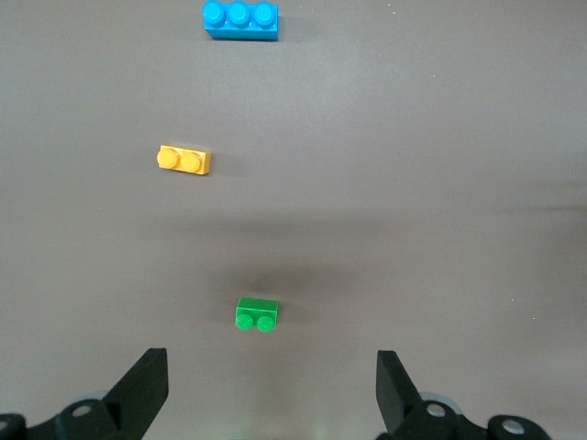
**Checking: how far is the spot at pixel (x=404, y=201) from my camera right now? [inches] Digits only.**
21.6

**How far does the camera sit from the spot at pixel (x=553, y=368)? [inches] Digits only.**
24.6

**Which has more distance from the camera: the spot at pixel (x=270, y=397) or the spot at pixel (x=165, y=371)?**
spot at pixel (x=270, y=397)

**How far is the spot at pixel (x=404, y=201) from the spot at pixel (x=402, y=303)? [inches] Digits only.**
6.8

**How far away does the spot at pixel (x=524, y=289) sit from the point where this was shot? [inches] Digits only.**
23.1

